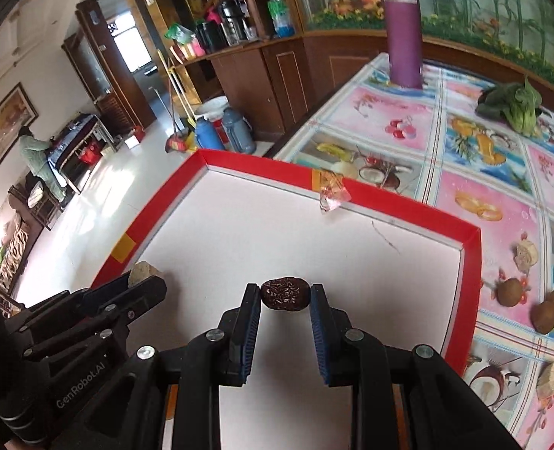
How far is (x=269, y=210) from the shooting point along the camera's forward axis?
0.638 feet

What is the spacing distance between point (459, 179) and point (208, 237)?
0.243 meters

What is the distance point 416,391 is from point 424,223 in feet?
0.421

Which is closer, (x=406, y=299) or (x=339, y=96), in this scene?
(x=406, y=299)

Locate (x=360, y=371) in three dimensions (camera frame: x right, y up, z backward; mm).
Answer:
(25, -45, -59)

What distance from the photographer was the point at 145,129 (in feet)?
9.265

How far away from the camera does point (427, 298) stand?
12.7 centimetres

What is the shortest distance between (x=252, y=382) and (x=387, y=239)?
13.5cm

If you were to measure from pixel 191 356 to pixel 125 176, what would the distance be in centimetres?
262.7

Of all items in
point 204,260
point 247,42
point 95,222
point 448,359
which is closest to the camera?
point 448,359

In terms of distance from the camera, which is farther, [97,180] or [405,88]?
[97,180]

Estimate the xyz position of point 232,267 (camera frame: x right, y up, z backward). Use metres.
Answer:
(-0.033, -0.032, -0.169)

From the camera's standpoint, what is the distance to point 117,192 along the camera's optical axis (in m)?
1.937

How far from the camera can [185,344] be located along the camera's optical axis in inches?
5.52

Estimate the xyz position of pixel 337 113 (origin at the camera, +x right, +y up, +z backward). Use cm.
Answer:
(7.7, 14.3, -27.1)

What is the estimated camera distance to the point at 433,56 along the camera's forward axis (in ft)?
2.263

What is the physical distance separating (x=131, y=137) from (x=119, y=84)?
85.8 cm

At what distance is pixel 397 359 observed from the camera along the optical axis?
0.214 feet

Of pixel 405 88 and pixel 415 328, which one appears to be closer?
pixel 415 328

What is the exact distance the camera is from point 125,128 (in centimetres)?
299.6

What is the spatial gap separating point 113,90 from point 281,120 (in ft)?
9.333

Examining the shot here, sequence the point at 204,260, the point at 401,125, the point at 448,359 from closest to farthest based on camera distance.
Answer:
the point at 448,359, the point at 204,260, the point at 401,125

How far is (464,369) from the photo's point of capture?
0.074 meters
